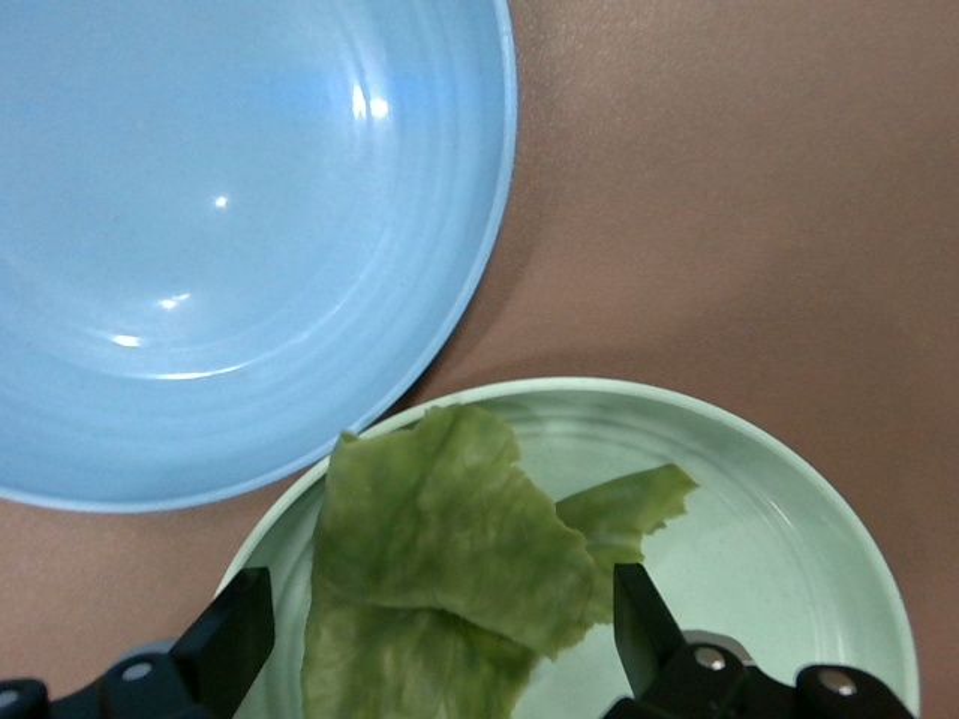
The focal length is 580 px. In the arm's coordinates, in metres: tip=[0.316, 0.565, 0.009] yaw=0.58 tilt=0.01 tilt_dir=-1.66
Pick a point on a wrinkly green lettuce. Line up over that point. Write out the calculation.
Wrinkly green lettuce: pixel (454, 577)
Spot straight below the gripper: (444, 572)
Offset right in the picture ≈ 0.003 m
Offset up in the picture ≈ 0.009 m
Picture right, in the arm's axes = (cos(yaw), sin(yaw)) = (cos(0.58), sin(0.58)) = (0.836, 0.548)
Picture up, in the arm's axes = (-sin(yaw), cos(yaw)) = (-0.548, 0.836)
Move = offset right × picture right + offset up × picture up = 0.003 × (0.836, 0.548) + 0.009 × (-0.548, 0.836) = (-0.002, 0.009) m
Target = tip + move = (0.316, 0.565) + (-0.002, 0.009) = (0.314, 0.574) m
Distance to move = √((-0.002)² + 0.009²) = 0.009 m
Lined up before moving (within 0.02 m)? 0.009 < 0.02, so yes
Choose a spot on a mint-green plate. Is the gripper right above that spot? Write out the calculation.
Mint-green plate: pixel (770, 565)
Spot straight below the gripper: (444, 572)
Offset right in the picture ≈ 0.092 m
Offset up in the picture ≈ 0.002 m
Picture right, in the arm's axes = (cos(yaw), sin(yaw)) = (cos(0.58), sin(0.58)) = (0.836, 0.548)
Picture up, in the arm's axes = (-sin(yaw), cos(yaw)) = (-0.548, 0.836)
Move = offset right × picture right + offset up × picture up = 0.092 × (0.836, 0.548) + 0.002 × (-0.548, 0.836) = (0.076, 0.052) m
Target = tip + move = (0.316, 0.565) + (0.076, 0.052) = (0.392, 0.617) m
Distance to move = √(0.076² + 0.052²) = 0.092 m
Lined up (within 0.02 m)? 0.092 ≥ 0.02, so no
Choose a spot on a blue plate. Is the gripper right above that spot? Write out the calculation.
Blue plate: pixel (255, 190)
Spot straight below the gripper: (444, 572)
Offset right in the picture ≈ -0.047 m
Offset up in the picture ≈ 0.106 m
Picture right, in the arm's axes = (cos(yaw), sin(yaw)) = (cos(0.58), sin(0.58)) = (0.836, 0.548)
Picture up, in the arm's axes = (-sin(yaw), cos(yaw)) = (-0.548, 0.836)
Move = offset right × picture right + offset up × picture up = -0.047 × (0.836, 0.548) + 0.106 × (-0.548, 0.836) = (-0.097, 0.063) m
Target = tip + move = (0.316, 0.565) + (-0.097, 0.063) = (0.219, 0.628) m
Distance to move = √((-0.097)² + 0.063²) = 0.116 m
Lined up (within 0.02 m)? 0.116 ≥ 0.02, so no
